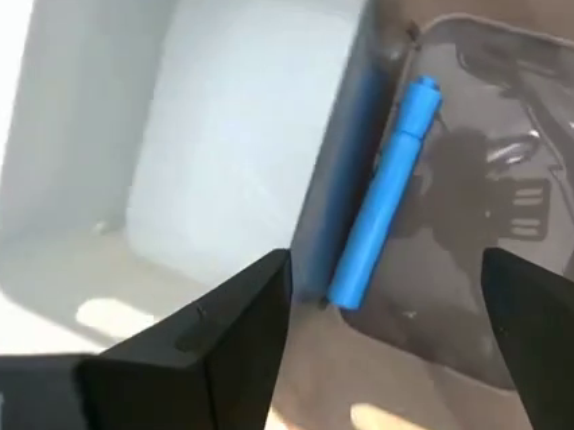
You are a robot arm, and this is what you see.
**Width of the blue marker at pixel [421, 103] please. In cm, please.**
1.7 centimetres

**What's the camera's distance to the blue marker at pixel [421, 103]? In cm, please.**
20.8 centimetres

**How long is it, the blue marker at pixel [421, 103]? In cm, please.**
12.3 centimetres

